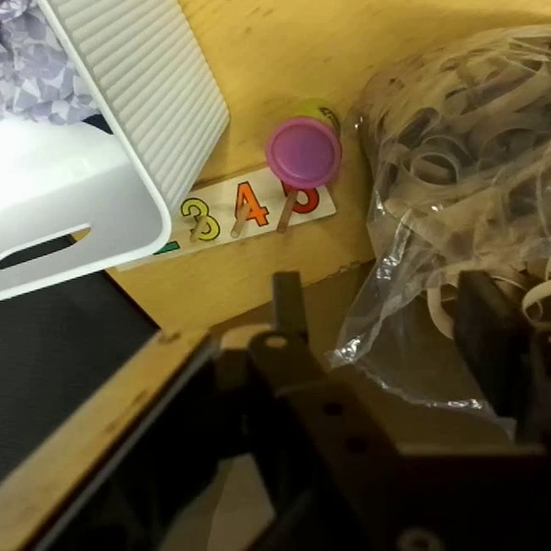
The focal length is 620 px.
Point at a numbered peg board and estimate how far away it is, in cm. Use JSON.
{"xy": [212, 202], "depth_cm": 50.7}
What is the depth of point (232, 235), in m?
0.518
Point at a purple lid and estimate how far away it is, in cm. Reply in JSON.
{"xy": [302, 145], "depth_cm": 41.5}
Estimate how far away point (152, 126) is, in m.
0.345
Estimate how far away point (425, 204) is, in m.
0.298
